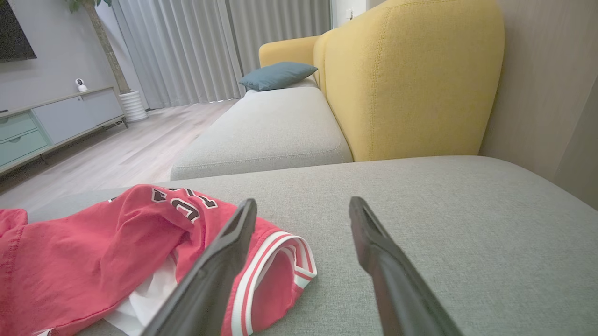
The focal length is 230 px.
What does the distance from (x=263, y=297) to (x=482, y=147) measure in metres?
0.655

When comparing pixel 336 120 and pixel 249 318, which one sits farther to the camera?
pixel 336 120

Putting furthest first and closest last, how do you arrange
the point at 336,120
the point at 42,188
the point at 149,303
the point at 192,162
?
the point at 42,188
the point at 336,120
the point at 192,162
the point at 149,303

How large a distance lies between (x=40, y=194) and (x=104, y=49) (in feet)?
7.417

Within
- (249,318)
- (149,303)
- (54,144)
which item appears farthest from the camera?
(54,144)

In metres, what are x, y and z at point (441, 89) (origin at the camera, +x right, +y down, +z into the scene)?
(0.311, -0.213, 0.494)

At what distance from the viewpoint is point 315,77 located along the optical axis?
1.955 meters

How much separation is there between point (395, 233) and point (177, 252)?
25.7 centimetres

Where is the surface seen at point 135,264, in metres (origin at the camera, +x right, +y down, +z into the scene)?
(-0.167, 0.080, 0.230)

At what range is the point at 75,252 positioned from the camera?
0.255 m

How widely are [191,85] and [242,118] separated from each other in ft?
10.882

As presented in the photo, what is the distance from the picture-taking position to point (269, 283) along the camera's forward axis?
0.225 metres

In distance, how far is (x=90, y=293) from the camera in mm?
234

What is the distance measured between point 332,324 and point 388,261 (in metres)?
0.166

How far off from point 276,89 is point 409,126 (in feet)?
3.986

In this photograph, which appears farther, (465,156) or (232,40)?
(232,40)

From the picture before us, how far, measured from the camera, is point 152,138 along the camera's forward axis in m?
2.234

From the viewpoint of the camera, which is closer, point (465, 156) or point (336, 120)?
point (465, 156)

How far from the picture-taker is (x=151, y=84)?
140.75 inches

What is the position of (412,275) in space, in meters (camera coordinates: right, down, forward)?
(0.034, 0.027, 0.068)

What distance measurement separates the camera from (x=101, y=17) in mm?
2829

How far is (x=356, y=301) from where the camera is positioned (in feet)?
0.723

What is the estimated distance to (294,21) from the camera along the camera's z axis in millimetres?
3182
